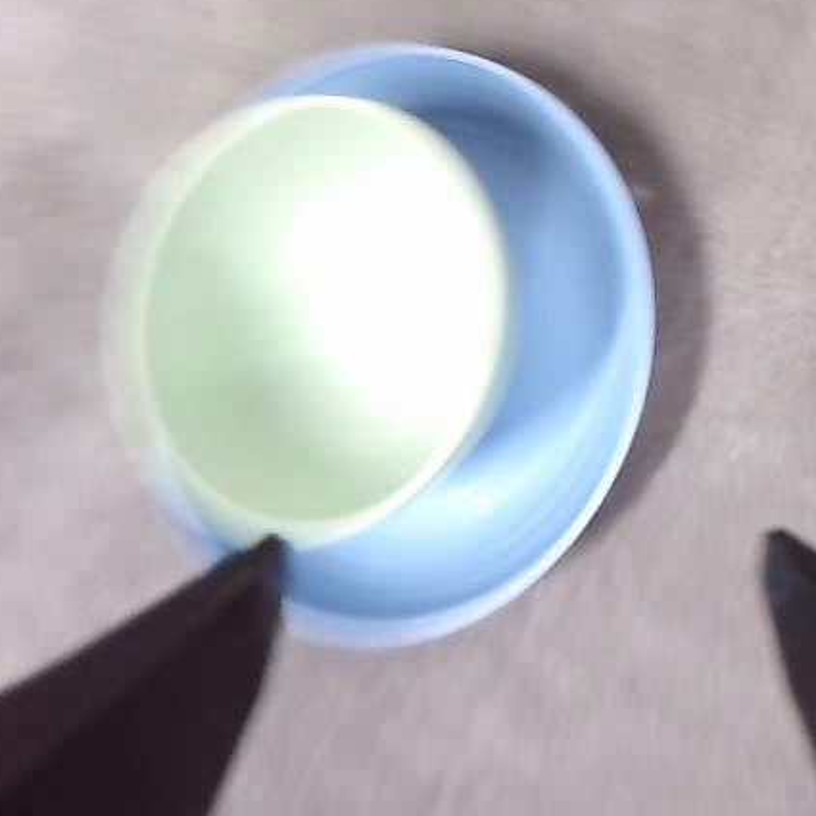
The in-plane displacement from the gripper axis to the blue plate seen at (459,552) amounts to 22 millimeters to the left and 90 millimeters down.
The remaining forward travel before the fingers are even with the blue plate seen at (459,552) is 134 millimeters.
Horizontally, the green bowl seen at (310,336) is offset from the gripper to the left.
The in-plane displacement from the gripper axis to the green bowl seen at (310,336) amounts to 77 millimeters to the left and 34 millimeters down.
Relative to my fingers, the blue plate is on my left.
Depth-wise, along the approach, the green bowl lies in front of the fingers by 185 millimeters.
